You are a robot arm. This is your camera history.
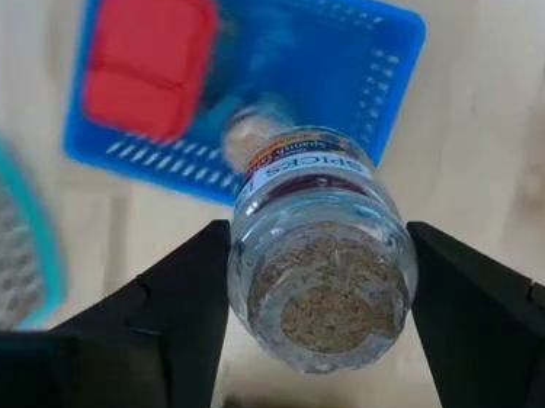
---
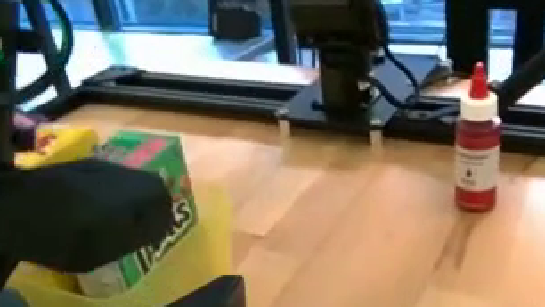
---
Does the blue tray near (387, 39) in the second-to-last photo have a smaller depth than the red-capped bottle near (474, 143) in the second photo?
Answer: Yep.
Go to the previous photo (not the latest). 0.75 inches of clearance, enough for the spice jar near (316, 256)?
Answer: Nope.
